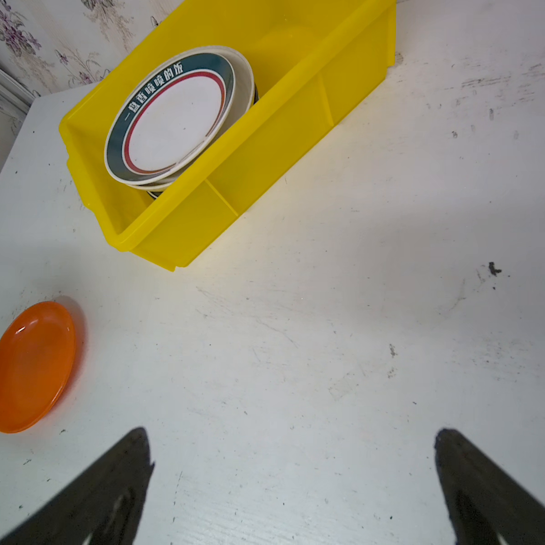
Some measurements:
Report fingertip-to-yellow plastic bin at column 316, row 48 range. Answer: approximately 12.2in
